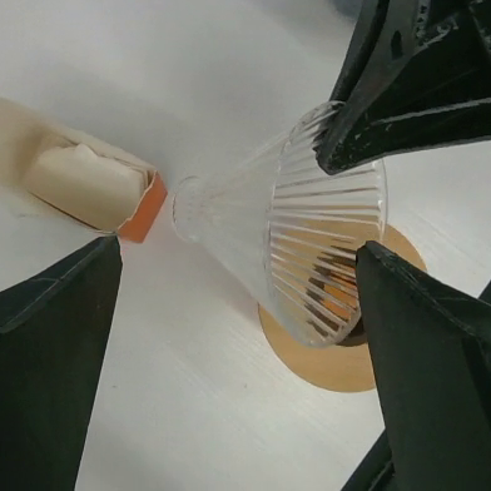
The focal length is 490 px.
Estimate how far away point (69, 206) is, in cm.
37.2
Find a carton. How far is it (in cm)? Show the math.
Position in the image: (56, 180)
Edge pixels: (40, 214), (77, 130)
Apparent size = sqrt((77 - 40)^2 + (214 - 130)^2) = 92 px
Physical size: about 6.6 cm
Distance = focal length * physical size / apparent size = 490 * 6.6 / 92 = 35.2 cm
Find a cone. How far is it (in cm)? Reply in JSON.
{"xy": [288, 228], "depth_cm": 22.4}
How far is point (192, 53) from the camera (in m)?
0.497
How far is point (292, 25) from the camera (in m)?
0.508
